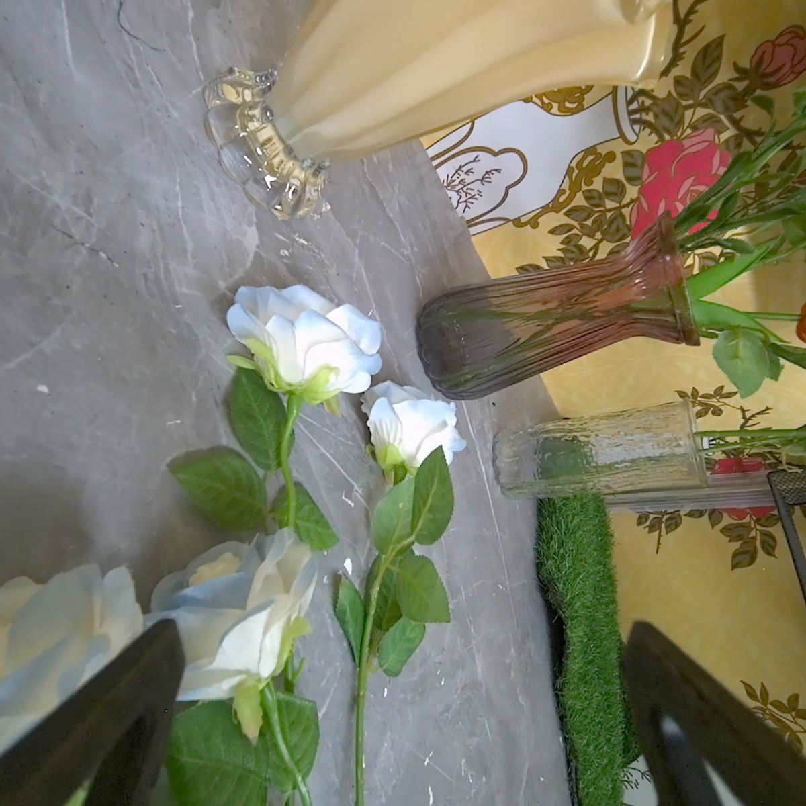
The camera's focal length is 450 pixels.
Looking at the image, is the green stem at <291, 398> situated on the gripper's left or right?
left
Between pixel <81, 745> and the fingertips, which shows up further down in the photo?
pixel <81, 745>
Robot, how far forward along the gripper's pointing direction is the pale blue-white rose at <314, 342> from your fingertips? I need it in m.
around 0.160 m
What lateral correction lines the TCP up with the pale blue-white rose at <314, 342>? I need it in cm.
left: 4.3 cm
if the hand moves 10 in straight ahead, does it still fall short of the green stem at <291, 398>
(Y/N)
N
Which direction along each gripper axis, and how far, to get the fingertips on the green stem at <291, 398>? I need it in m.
left: 0.060 m; down: 0.033 m; forward: 0.168 m
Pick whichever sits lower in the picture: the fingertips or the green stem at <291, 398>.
the fingertips
